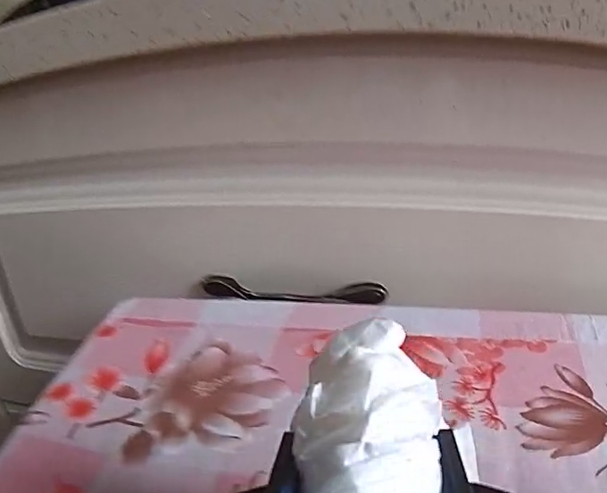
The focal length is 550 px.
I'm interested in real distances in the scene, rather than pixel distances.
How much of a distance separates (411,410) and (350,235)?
0.823 ft

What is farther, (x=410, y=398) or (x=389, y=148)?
(x=389, y=148)

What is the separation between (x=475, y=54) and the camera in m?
0.28

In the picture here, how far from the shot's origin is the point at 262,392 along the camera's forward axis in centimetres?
27.4

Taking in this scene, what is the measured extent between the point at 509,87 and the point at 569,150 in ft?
0.17

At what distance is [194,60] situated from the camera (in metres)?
0.32

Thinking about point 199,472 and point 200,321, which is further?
point 200,321

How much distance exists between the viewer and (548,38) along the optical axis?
248 mm

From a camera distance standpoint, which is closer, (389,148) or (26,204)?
(389,148)

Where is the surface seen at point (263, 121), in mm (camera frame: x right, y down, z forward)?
(-25, -77, 331)

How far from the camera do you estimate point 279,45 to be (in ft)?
0.99

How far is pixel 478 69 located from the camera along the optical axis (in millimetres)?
282

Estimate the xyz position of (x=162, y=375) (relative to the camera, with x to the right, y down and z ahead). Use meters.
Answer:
(-0.079, 0.070, 0.294)

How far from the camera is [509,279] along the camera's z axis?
336mm

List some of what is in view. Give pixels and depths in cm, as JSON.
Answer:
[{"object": "crumpled white plastic bag wad", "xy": [368, 487], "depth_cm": 8.9}]

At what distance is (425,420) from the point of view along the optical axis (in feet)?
0.35

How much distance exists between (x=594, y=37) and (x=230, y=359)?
259mm

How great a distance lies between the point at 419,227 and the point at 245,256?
0.12m
